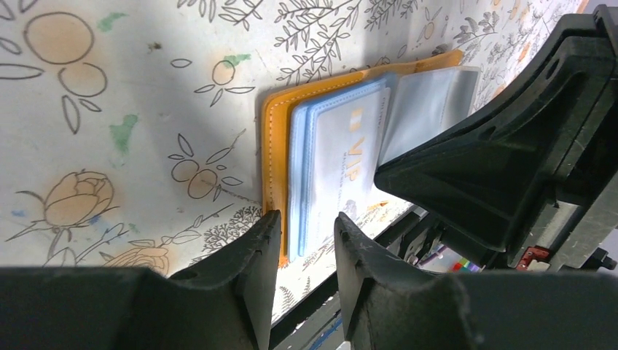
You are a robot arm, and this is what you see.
(1) Give the depth of the point at (72,90) relative to the camera. I need it in m.
Solution: 0.077
(2) Estimate the distance between the camera and the point at (593,67). I need it in m.
Solution: 0.098
(3) When you look at this photo, can you tell me which of the two, the point at (248,201) or the point at (225,44), is positioned farther away from the camera that took it?
Solution: point at (248,201)
(4) How much farther off is the point at (372,170) than the point at (213,92) in m?
Solution: 0.086
(5) How far is the point at (291,49) away from the point at (213,92) in m?
Solution: 0.035
(6) The point at (291,49) is how far from the camera in m?
Solution: 0.118
